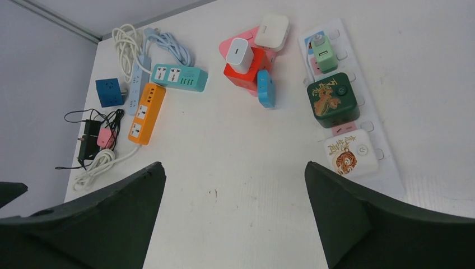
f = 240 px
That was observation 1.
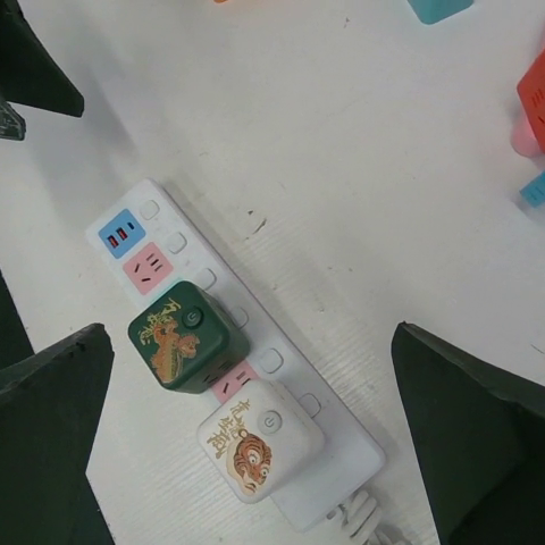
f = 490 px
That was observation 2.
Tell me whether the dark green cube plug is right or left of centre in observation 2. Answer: left
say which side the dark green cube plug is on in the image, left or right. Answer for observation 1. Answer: right
